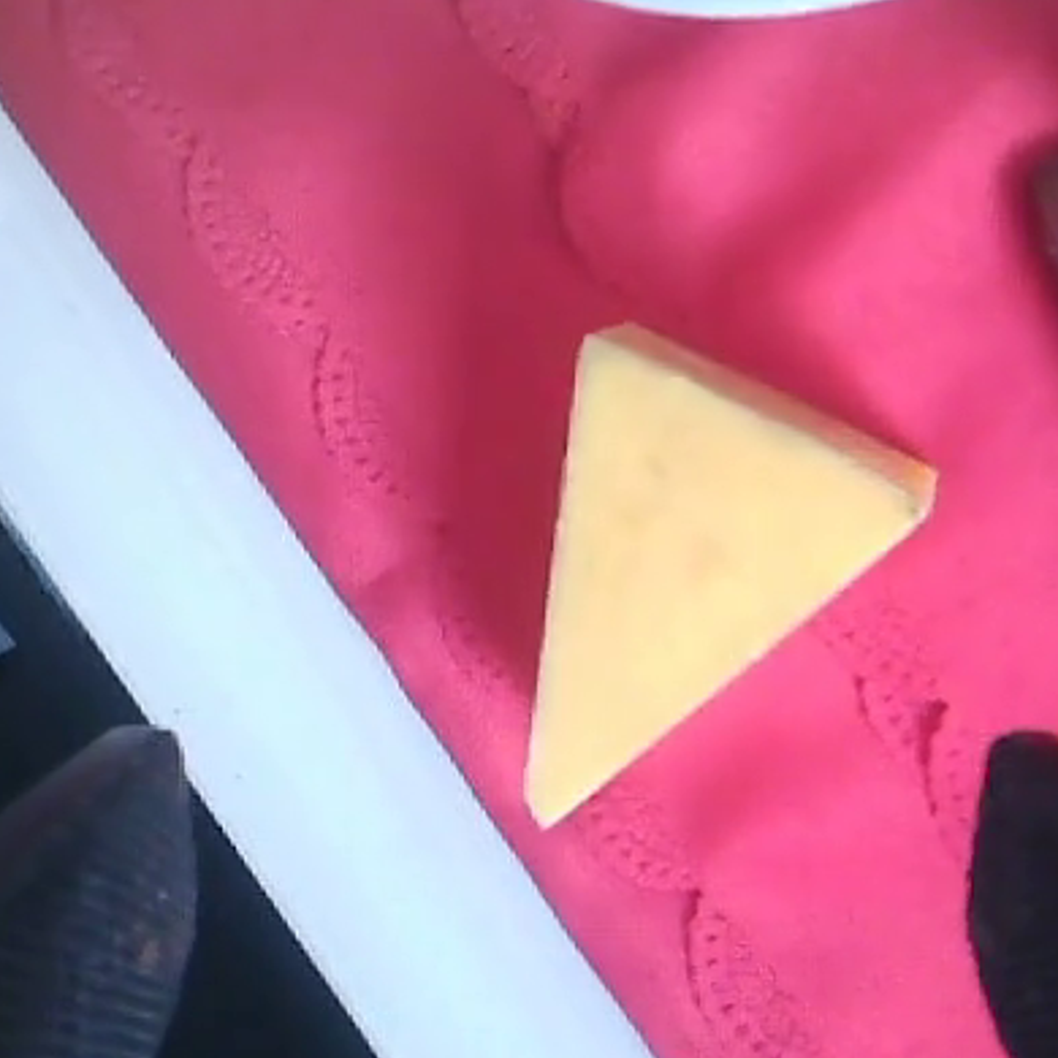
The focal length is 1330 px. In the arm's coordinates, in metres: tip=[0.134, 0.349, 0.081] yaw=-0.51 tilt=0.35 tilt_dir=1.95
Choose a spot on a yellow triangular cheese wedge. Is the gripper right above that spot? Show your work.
Yellow triangular cheese wedge: at (720, 508)
Going straight down, the gripper lands at: (702, 651)
Offset right in the image ≈ 0.002 m
Offset up in the image ≈ 0.019 m
Image right, in the arm's axes = (cos(yaw), sin(yaw)) = (cos(-0.51), sin(-0.51)) = (0.873, -0.488)
Image up, in the arm's axes = (-sin(yaw), cos(yaw)) = (0.488, 0.873)
Move = offset right · image right + offset up · image up = 0.002 · (0.873, -0.488) + 0.019 · (0.488, 0.873) = (0.011, 0.016) m
Goal = tip + move = (0.134, 0.349) + (0.011, 0.016) = (0.145, 0.365) m
Length of the move = √(0.011² + 0.016²) = 0.019 m
Lined up (within 0.02 m)? 0.019 < 0.02, so yes
